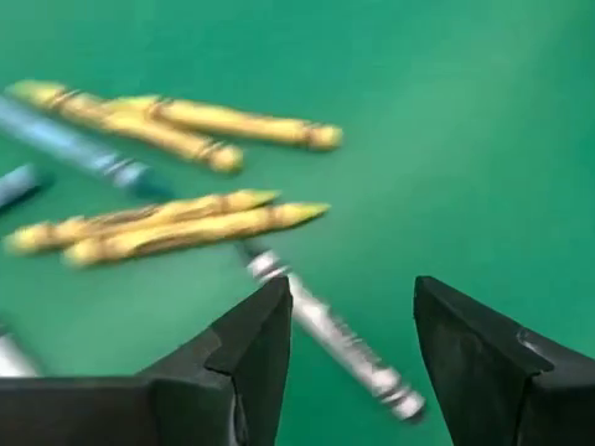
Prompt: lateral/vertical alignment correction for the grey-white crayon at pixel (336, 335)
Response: 2 millimetres left, 35 millimetres down

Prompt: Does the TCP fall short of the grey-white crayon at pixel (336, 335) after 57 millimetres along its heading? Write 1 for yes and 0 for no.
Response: 0

